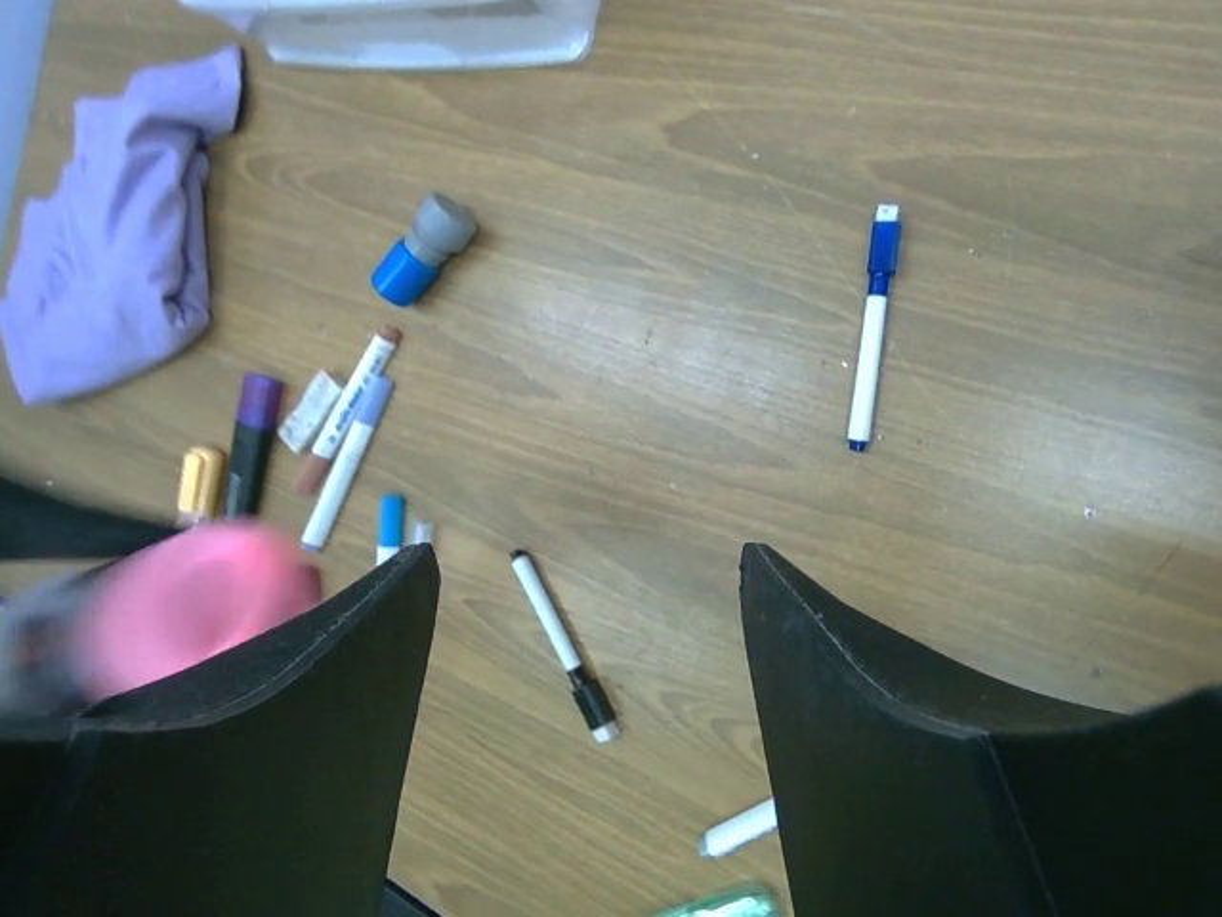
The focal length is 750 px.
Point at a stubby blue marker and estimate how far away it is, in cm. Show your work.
Location: (884, 237)
Endpoints: (860, 452), (889, 205)
Size in the image = √((889 − 860)² + (452 − 205)²) = 249 px
Actual size ≈ 11.2 cm
Distance = focal length × actual size ÷ size in the image = 750 × 11.2 ÷ 249 = 33.7 cm
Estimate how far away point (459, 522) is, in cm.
43.8
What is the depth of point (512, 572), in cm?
42.5
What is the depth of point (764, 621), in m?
0.126
